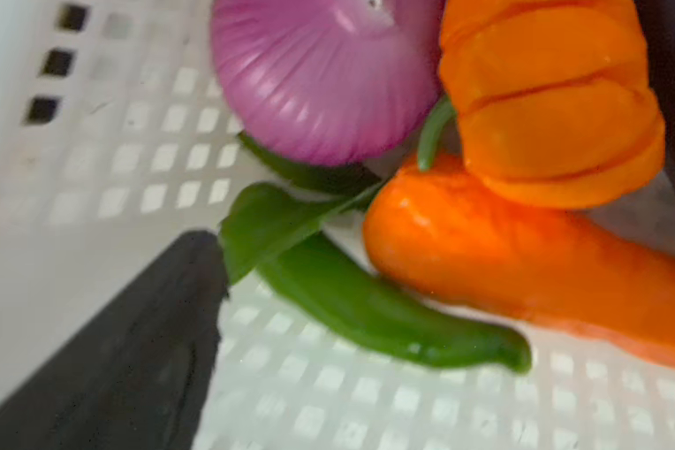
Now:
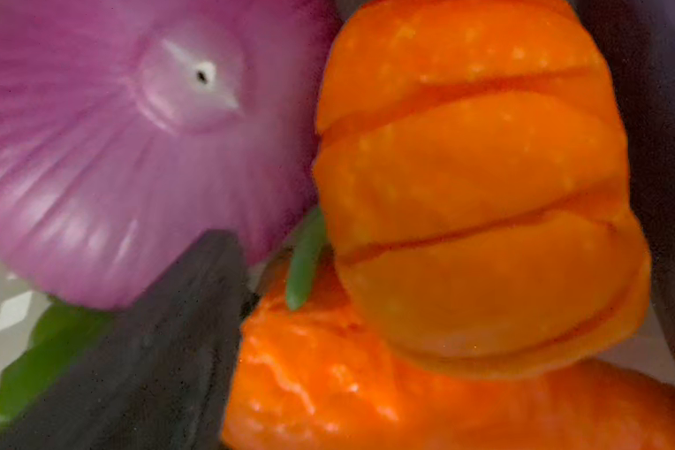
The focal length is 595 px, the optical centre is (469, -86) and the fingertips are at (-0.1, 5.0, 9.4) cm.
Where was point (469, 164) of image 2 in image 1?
[544, 46]
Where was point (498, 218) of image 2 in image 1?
[563, 80]
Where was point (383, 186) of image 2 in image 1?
[490, 60]
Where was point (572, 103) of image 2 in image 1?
[609, 15]
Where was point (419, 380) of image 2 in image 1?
[507, 225]
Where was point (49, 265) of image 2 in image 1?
[276, 122]
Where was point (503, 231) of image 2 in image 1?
[566, 88]
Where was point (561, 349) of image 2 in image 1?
[605, 177]
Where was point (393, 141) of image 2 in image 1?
[496, 33]
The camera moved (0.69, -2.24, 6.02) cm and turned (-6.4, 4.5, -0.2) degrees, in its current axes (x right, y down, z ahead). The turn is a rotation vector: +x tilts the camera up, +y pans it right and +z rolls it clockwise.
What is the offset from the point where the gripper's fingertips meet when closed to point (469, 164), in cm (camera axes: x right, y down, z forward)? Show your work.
In image 1: (544, 46)
Lens distortion: small
Corrected for the turn = (544, 46) rotated by (6.4, -4.5, 0.2) degrees = (496, -23)
Shift in y = -23 - 164 = -187 px
Pixels from centre = -23 - (-86) = 63 px
Depth = (focal length * move down - pixels from centre * move ahead) / shift = (595 * (-2.24) - 63 * 6.02) / (-187) = (-1332.8 - 379.26) / (-187) = -1712.06 / (-187) = 9.2 cm
Right of the camera: about 0.0 cm
Down from the camera: about 3.6 cm
From the fingertips = (right, down, depth) - fingertips = (0.0, 3.6, 9.2) - (-0.1, 5.0, 9.4) = (0.1, -1.4, -0.2) cm
Between the fingers? maybe
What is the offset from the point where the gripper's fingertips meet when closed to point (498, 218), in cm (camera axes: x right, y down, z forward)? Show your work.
In image 1: (563, 80)
Lens distortion: small
Corrected for the turn = (563, 80) rotated by (6.4, -4.5, 0.2) degrees = (513, 9)
Shift in y = 9 - 218 = -209 px
Pixels from centre = 9 - (-86) = 95 px
Depth = (focal length * move down - pixels from centre * move ahead) / shift = (595 * (-2.24) - 95 * 6.02) / (-209) = (-1332.8 - 571.9) / (-209) = -1904.7 / (-209) = 9.1 cm
Right of the camera: about 0.5 cm
Down from the camera: about 4.4 cm
From the fingertips = (right, down, depth) - fingertips = (0.5, 4.4, 9.1) - (-0.1, 5.0, 9.4) = (0.6, -0.6, -0.3) cm
Between the fingers? yes
